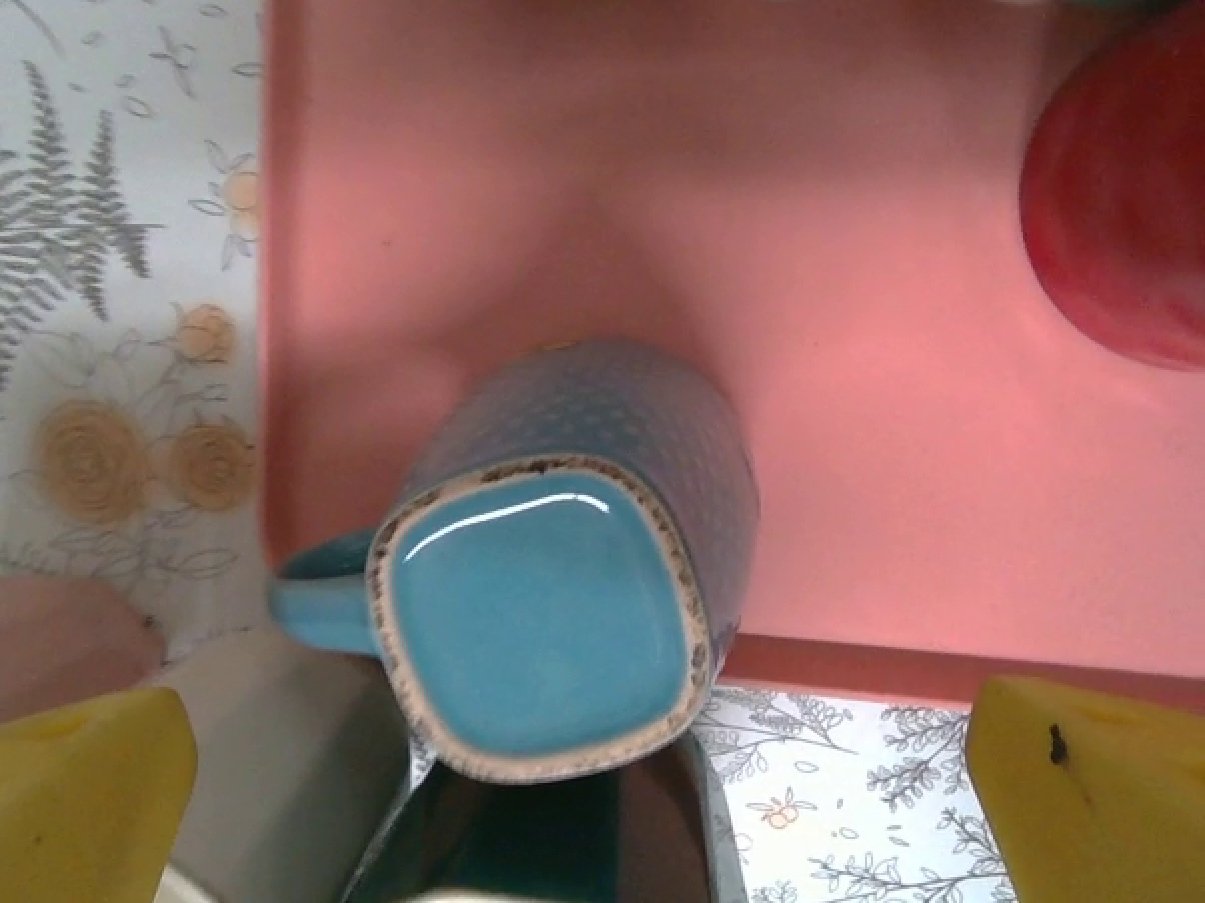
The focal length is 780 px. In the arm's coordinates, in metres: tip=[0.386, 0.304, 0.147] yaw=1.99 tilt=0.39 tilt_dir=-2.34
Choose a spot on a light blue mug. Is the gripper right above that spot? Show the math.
Light blue mug: pixel (545, 591)
Where the gripper would land: (602, 647)
Offset right in the picture ≈ -0.008 m
Offset up in the picture ≈ 0.009 m
Picture right, in the arm's axes = (cos(yaw), sin(yaw)) = (cos(1.99), sin(1.99)) = (-0.407, 0.913)
Picture up, in the arm's axes = (-sin(yaw), cos(yaw)) = (-0.913, -0.407)
Move = offset right × picture right + offset up × picture up = -0.008 × (-0.407, 0.913) + 0.009 × (-0.913, -0.407) = (-0.005, -0.011) m
Target = tip + move = (0.386, 0.304) + (-0.005, -0.011) = (0.381, 0.293) m
Distance to move = √((-0.005)² + (-0.011)²) = 0.012 m
Lined up (within 0.02 m)? 0.012 < 0.02, so yes
